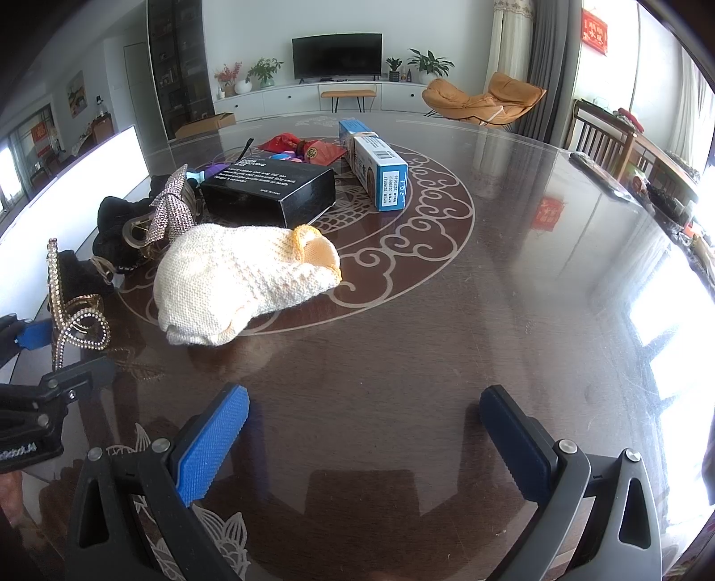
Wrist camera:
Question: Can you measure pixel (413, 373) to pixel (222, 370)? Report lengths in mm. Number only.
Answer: 93

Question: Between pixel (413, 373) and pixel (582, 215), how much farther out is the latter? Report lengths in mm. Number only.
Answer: 110

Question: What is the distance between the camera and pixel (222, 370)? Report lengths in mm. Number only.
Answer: 122

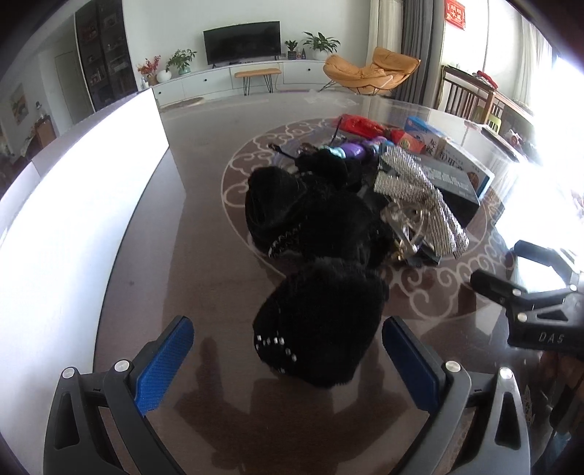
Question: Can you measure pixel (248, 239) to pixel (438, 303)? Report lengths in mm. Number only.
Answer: 147

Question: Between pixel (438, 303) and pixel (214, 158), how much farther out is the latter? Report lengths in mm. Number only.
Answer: 112

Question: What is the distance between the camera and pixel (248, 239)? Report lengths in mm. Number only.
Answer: 165

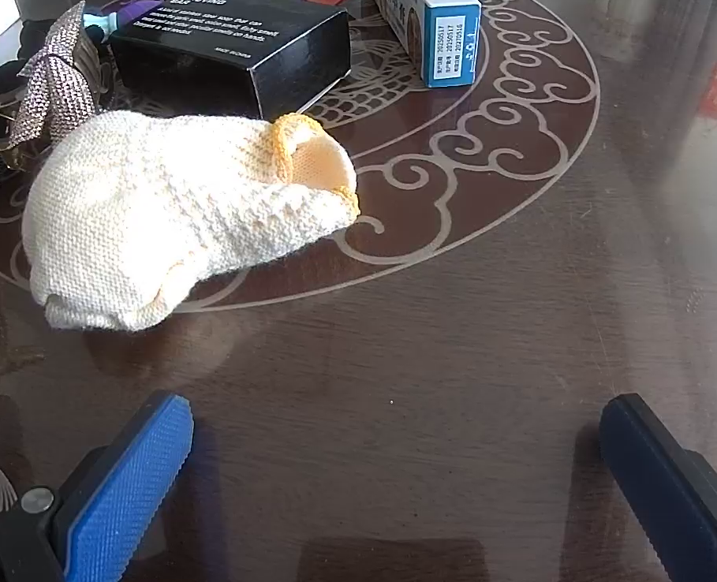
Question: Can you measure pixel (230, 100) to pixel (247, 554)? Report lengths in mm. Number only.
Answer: 151

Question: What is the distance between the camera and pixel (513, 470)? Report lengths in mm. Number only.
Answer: 108

